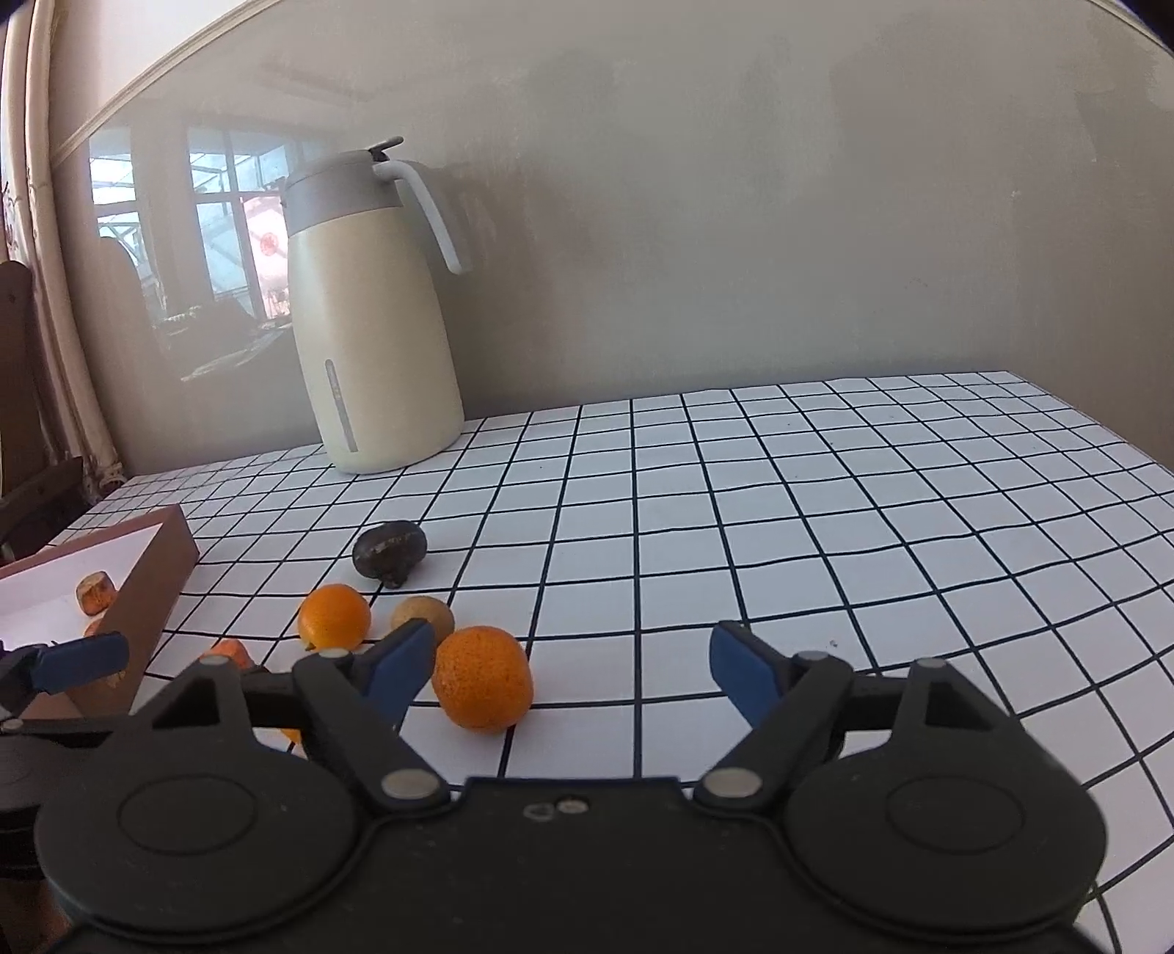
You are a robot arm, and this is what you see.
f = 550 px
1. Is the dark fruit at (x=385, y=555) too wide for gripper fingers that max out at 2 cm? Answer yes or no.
Yes
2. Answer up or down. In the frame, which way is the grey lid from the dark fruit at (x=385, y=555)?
Up
